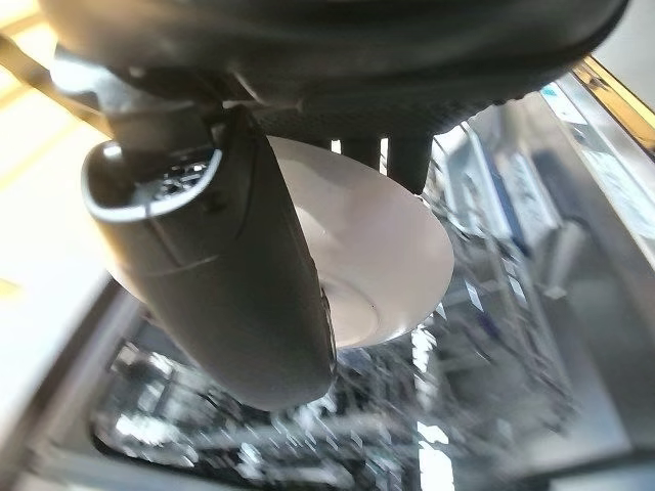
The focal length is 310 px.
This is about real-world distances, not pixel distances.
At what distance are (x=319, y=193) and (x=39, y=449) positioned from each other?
0.966 ft

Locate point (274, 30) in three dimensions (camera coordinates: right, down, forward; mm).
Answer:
(-7, -32, 44)

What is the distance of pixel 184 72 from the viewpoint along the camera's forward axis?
0.05 metres

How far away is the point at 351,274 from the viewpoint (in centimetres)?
11.5

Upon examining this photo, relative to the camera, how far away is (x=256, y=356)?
77mm

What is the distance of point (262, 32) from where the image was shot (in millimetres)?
44

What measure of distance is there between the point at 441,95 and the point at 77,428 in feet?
1.12

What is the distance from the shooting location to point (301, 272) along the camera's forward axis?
0.245ft

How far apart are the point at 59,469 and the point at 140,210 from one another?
306 mm

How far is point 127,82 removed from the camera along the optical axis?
0.152ft

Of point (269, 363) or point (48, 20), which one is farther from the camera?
point (269, 363)

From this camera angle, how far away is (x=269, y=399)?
0.303ft

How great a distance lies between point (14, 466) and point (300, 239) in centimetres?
29.4

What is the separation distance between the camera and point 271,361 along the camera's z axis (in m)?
0.08

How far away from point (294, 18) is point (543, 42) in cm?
4.2

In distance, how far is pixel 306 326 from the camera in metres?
0.08

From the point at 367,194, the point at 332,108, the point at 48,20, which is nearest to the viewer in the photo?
the point at 48,20

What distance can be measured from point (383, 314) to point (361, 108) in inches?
3.30

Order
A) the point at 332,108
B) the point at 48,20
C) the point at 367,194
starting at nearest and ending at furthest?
1. the point at 48,20
2. the point at 332,108
3. the point at 367,194

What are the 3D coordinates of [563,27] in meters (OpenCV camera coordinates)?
(0.039, -0.037, 0.050)

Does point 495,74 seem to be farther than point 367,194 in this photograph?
No

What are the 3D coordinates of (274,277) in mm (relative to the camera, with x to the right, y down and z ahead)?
(-11, 5, 67)

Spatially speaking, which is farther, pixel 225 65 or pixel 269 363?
pixel 269 363
